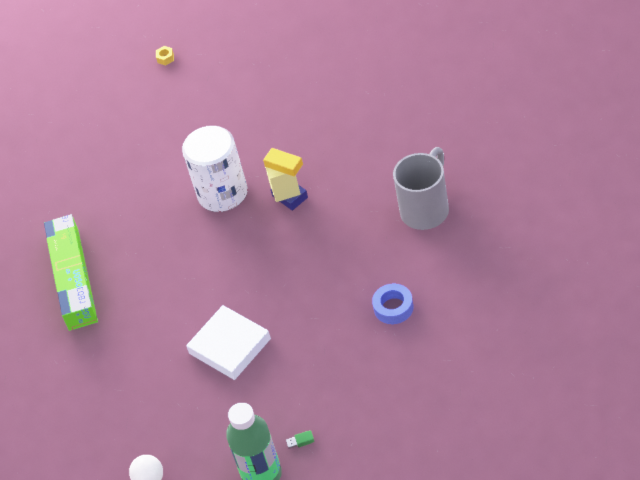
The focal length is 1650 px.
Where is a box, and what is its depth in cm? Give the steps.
Position in the image: (70, 272)
Opposite edges: (54, 275), (86, 269)
Span in the image = √((86 − 54)² + (275 − 269)²) = 33 px
Physical span ≈ 4.5 cm
Depth = focal length × physical span ÷ span in the image = 1650 × 4.5 ÷ 33 = 225.0 cm
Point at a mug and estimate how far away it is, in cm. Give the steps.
Position in the image: (422, 189)
Opposite edges: (417, 153), (424, 229)
Span in the image = √((424 − 417)² + (229 − 153)²) = 76 px
Physical span ≈ 10.7 cm
Depth = focal length × physical span ÷ span in the image = 1650 × 10.7 ÷ 76 = 232.3 cm
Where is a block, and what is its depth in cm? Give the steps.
Position in the image: (283, 162)
Opposite edges: (266, 156), (300, 167)
Span in the image = √((300 − 266)² + (167 − 156)²) = 36 px
Physical span ≈ 5.1 cm
Depth = focal length × physical span ÷ span in the image = 1650 × 5.1 ÷ 36 = 233.8 cm
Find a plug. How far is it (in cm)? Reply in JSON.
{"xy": [300, 439], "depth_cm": 210.6}
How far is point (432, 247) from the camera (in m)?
2.277
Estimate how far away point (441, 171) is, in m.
2.250
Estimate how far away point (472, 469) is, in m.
2.052
